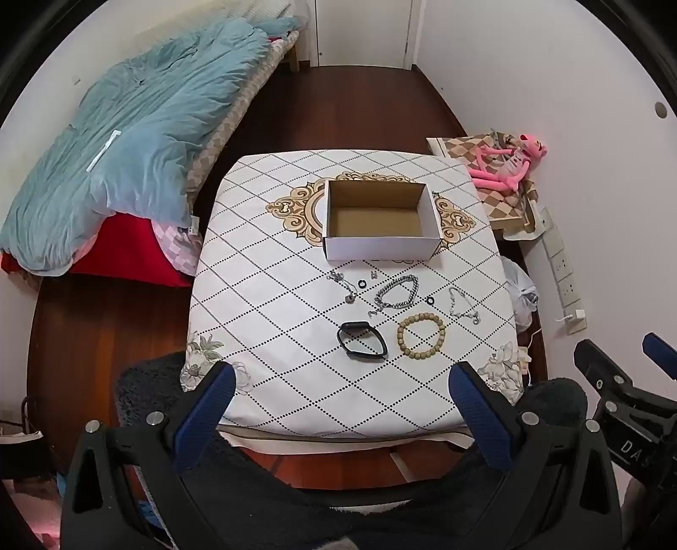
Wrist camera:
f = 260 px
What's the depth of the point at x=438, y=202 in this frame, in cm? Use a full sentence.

The distance from the camera to the point at x=438, y=202 is 48.7 cm.

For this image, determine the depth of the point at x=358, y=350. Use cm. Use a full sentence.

The point at x=358, y=350 lies at roughly 37.4 cm from the camera.

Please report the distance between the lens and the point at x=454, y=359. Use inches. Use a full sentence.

The point at x=454, y=359 is at a depth of 14.4 in.

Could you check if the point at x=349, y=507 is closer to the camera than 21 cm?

No.

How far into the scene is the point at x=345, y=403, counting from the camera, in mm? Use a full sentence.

The estimated depth of the point at x=345, y=403 from the camera is 343 mm.

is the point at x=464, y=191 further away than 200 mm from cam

Yes.

